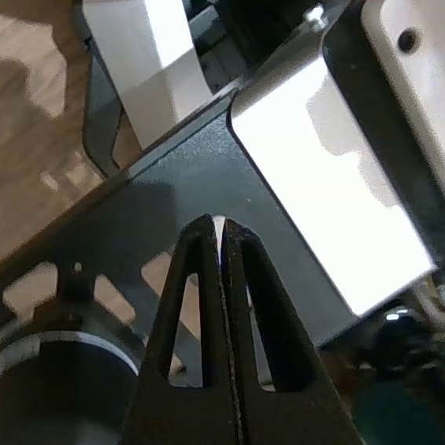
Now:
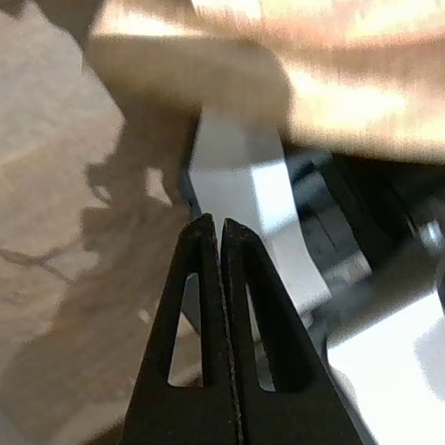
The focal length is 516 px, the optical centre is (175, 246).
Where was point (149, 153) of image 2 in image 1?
[35, 6]
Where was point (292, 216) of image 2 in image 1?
[190, 49]
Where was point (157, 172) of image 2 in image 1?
[46, 29]
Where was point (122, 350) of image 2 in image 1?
[34, 221]
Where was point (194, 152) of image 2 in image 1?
out of view
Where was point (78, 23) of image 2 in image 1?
out of view
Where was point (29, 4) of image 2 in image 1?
out of view
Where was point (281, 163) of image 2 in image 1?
out of view
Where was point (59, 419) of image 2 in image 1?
out of view
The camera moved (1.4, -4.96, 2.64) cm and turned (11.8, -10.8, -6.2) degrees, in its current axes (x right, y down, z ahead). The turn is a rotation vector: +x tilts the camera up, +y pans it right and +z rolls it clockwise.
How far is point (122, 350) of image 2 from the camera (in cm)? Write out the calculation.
In image 1: (34, 221)
Lens distortion: small
Without the rotation = (34, 221) rotated by (-11.8, 10.8, 6.2) degrees = (132, 318)
Disparity in y = 318 − 350 = -32 px
Pixels from centre = 318 − 246 = 72 px
Depth = (focal length × move down − pixels from centre × move ahead) ÷ disparity = (516 × (-4.96) − 72 × 2.64) ÷ (-32) = (-2559.36 − 190.08) ÷ (-32) = -2749.44 ÷ (-32) = 85.9 cm
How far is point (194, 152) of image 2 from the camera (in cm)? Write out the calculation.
In image 1: out of view, so can't triangulate
Depth by eye ≈ 46.5 cm
